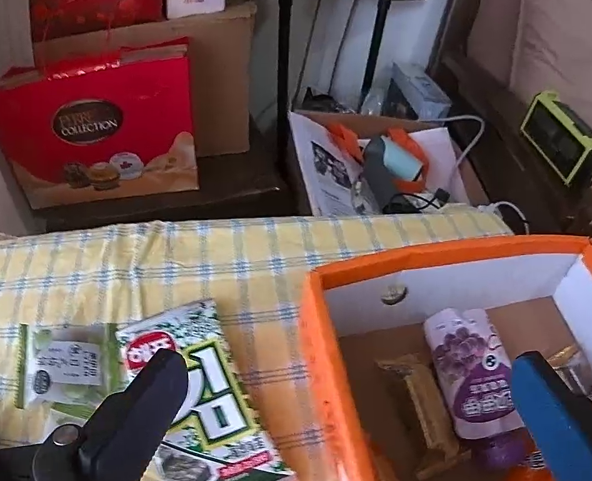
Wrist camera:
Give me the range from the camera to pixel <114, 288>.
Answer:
The depth is 28.2 cm.
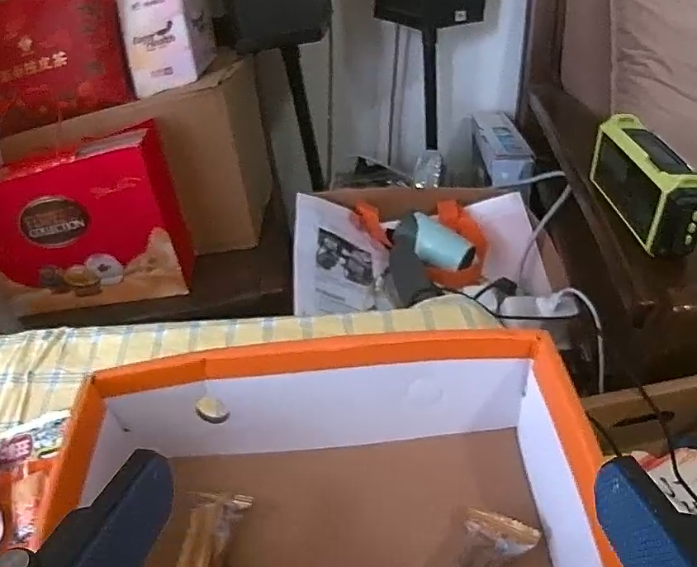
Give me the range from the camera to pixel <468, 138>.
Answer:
The depth is 105.1 cm.
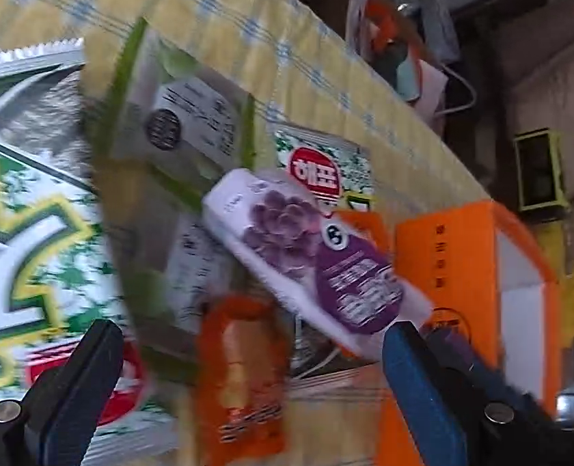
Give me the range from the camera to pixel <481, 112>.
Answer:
The depth is 78.2 cm.
